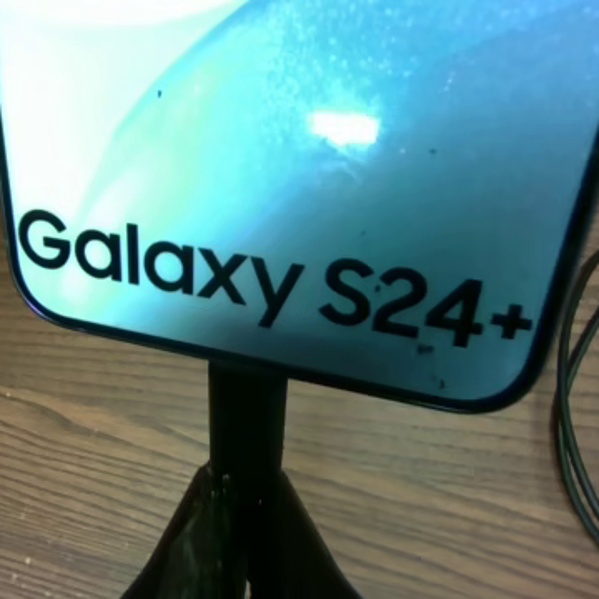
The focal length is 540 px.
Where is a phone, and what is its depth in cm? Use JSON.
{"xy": [303, 168], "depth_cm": 6.2}
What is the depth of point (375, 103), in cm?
5.8
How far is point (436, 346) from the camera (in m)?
0.07
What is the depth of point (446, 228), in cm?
6.1
